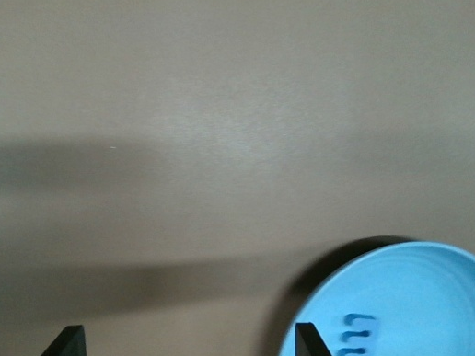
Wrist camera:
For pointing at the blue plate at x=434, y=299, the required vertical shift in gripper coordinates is down.
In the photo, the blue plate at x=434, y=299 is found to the right of the gripper.
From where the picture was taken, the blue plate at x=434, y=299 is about 27.4 cm away.
